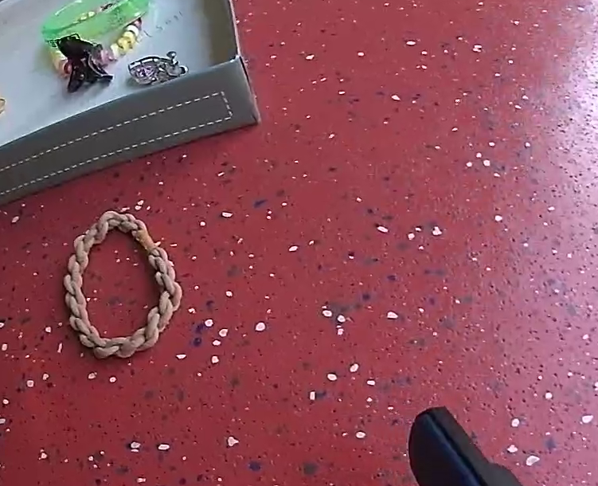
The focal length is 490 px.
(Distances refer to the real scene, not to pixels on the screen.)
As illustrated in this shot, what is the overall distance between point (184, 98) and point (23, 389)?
0.134 m

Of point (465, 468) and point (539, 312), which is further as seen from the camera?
point (539, 312)

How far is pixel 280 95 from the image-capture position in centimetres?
22.1

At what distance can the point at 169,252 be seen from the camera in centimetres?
18.5

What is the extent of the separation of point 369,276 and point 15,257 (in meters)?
0.156

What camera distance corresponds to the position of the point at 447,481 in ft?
0.292

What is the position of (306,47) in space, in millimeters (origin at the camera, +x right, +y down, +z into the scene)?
(7, -100, 238)

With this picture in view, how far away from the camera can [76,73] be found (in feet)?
0.773

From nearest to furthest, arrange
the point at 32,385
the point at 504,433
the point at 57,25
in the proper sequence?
the point at 504,433 → the point at 32,385 → the point at 57,25

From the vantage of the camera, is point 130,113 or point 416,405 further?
point 130,113

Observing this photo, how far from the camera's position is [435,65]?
0.217 m

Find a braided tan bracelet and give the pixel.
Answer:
[124, 292]

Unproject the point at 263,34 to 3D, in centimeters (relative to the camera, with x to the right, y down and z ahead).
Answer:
(-1.6, -11.3, 25.0)

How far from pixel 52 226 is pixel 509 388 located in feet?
0.646

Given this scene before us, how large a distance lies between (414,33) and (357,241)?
0.128m

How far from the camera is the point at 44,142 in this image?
0.189m

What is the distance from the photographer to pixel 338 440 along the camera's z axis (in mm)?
140

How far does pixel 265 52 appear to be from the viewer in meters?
0.241
